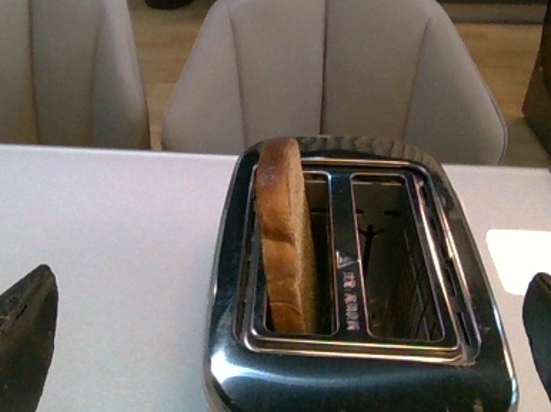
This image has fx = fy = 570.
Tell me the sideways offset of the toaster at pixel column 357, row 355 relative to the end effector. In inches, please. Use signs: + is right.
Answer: 1.8
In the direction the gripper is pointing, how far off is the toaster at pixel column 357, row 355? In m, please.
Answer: 0.113
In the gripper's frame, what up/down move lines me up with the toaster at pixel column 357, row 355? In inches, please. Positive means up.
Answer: -5.8
